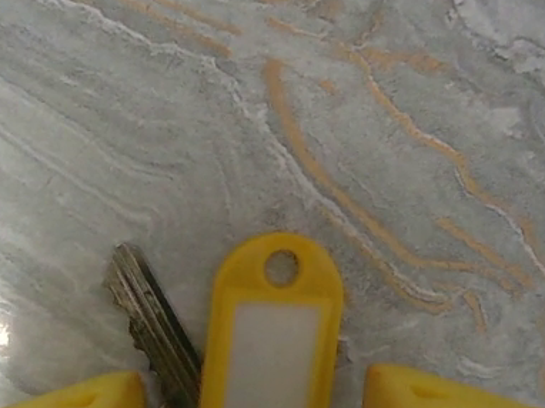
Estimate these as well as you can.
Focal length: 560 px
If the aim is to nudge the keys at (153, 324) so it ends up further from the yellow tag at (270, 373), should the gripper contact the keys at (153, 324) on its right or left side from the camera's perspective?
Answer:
right
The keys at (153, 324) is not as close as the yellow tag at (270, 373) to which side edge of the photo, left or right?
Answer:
right
